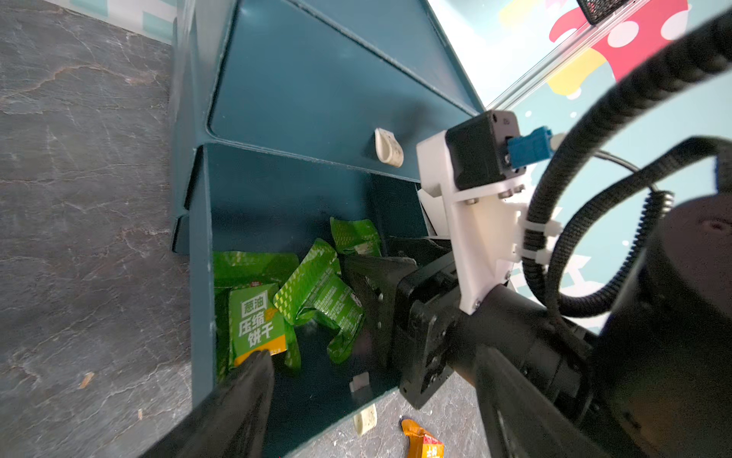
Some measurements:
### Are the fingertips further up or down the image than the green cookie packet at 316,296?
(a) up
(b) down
b

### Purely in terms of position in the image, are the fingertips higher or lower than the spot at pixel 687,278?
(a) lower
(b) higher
a

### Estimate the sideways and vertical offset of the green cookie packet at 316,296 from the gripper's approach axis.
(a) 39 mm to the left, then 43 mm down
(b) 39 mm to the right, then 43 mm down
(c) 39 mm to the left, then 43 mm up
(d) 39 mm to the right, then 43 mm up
a

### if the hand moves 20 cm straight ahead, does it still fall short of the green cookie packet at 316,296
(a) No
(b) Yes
a

